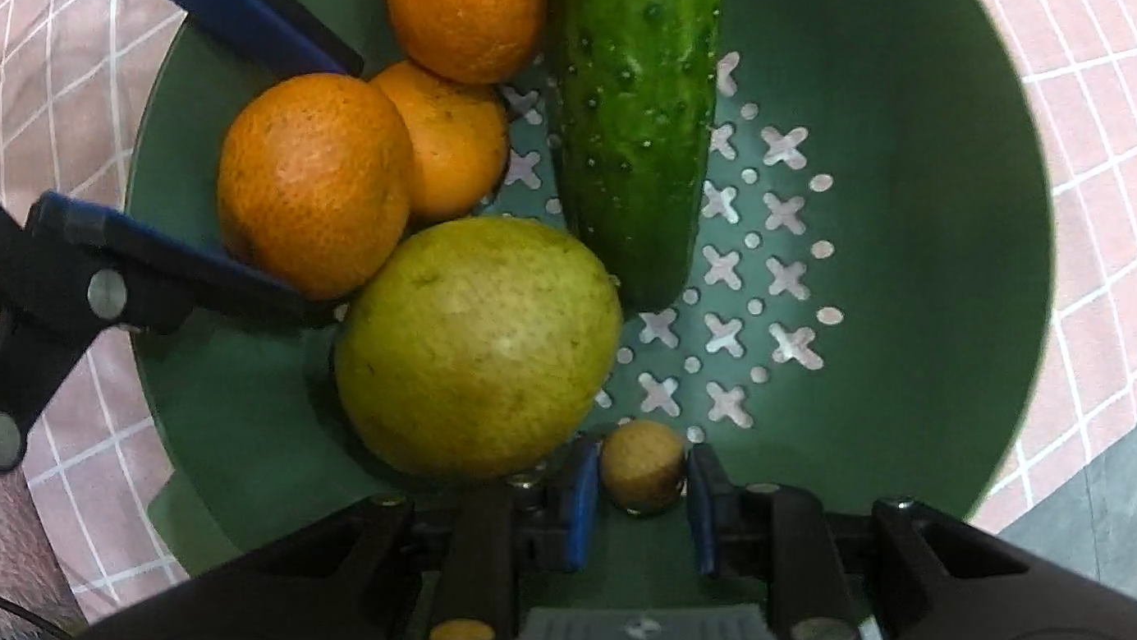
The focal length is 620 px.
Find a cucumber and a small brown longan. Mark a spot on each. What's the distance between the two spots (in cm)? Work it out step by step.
Cucumber: pixel (634, 6), depth ≈ 10.6 cm
Small brown longan: pixel (644, 464), depth ≈ 13.4 cm
Offset in the image plane ≈ 9.1 cm
Depth offset = 13.4 − 10.6 = 2.8 cm
Distance = √(offset in the image plane² + depth offset²) = √(9.1² + 2.8²) = 9.5 cm
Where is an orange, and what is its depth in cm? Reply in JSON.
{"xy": [314, 183], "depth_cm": 9.9}
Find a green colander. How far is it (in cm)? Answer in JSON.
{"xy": [942, 105], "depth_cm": 12.5}
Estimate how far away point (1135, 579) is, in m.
0.660
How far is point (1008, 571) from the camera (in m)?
0.067
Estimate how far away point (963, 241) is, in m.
0.128
